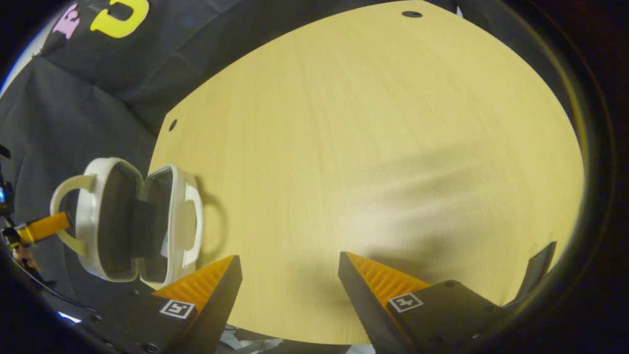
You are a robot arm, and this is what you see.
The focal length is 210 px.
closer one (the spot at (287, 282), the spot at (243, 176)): The spot at (287, 282).
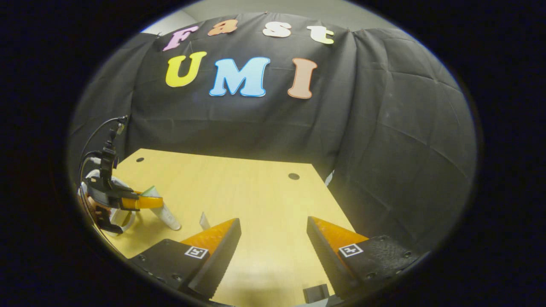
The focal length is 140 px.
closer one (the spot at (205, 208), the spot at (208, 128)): The spot at (205, 208).
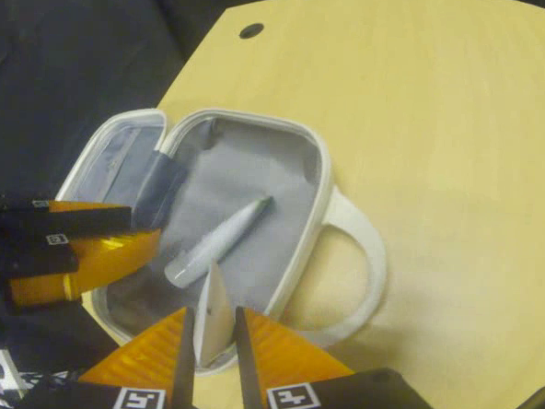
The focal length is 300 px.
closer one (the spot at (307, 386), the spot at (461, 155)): The spot at (307, 386).
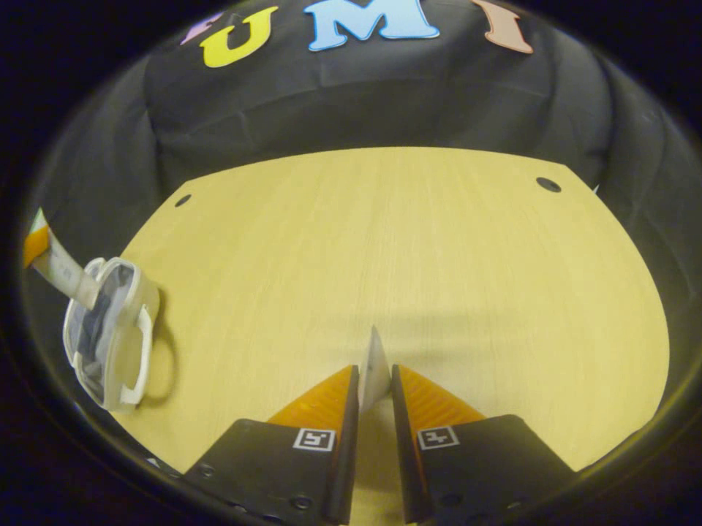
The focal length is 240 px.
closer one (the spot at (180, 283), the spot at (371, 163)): The spot at (180, 283).
